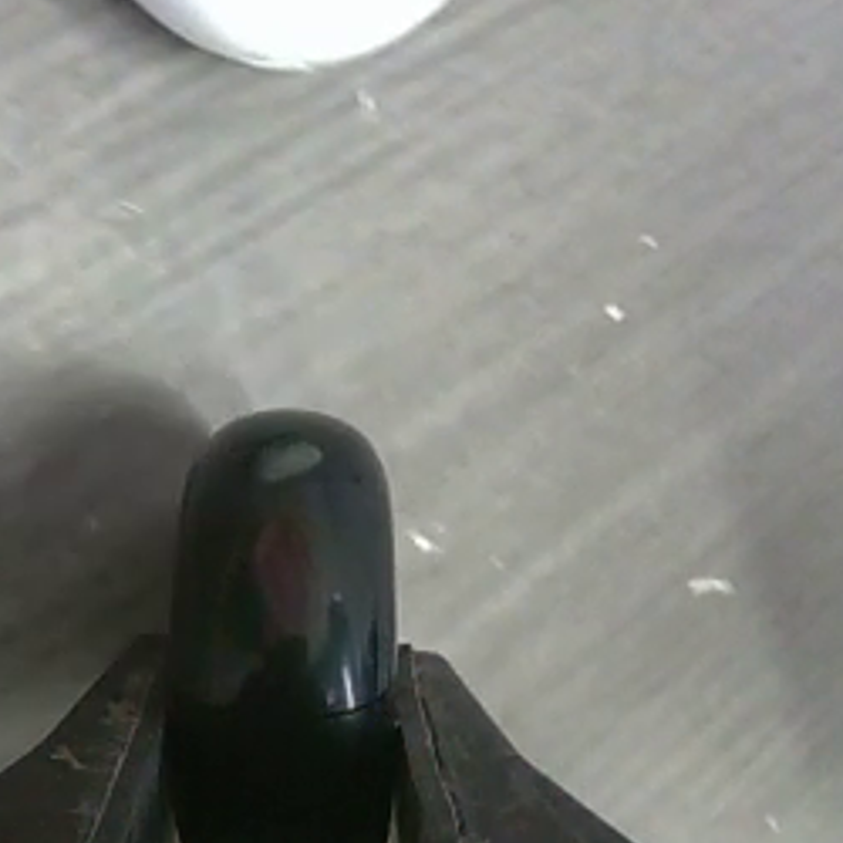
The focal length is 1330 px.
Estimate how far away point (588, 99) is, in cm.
17.5
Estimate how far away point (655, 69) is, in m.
0.182
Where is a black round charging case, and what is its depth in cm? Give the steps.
Pixel: (288, 652)
Edge pixels: (166, 664), (396, 664)
Apparent span = 396 - 166 = 230 px
Real span ≈ 2.0 cm
Distance = focal length · real span / apparent span = 1330 · 2.0 / 230 = 11.6 cm
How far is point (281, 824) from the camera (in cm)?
11.4
